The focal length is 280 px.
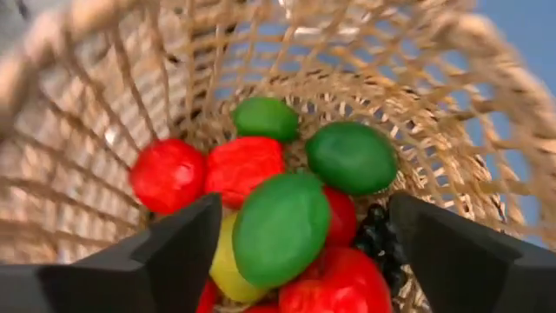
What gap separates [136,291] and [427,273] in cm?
7.9

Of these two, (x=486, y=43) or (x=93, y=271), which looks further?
(x=486, y=43)

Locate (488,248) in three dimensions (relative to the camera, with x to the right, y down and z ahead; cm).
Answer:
(4.8, 2.0, 6.4)

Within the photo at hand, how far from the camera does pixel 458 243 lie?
0.233 feet

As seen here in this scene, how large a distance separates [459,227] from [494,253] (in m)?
0.013

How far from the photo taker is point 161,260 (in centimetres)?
6.4

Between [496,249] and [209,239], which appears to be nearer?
[496,249]

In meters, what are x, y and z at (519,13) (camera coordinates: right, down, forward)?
(0.269, -0.165, 0.314)

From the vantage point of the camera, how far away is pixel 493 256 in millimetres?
61

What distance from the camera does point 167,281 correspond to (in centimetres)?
6.7

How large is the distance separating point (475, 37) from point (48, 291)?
0.176 m

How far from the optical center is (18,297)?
0.036 m

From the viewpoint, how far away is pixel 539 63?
0.301 m

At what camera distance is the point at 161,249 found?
0.064 meters

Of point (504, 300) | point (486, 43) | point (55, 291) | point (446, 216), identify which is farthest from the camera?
point (486, 43)

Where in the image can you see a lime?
(280, 228)

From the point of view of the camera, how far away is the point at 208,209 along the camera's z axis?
91mm
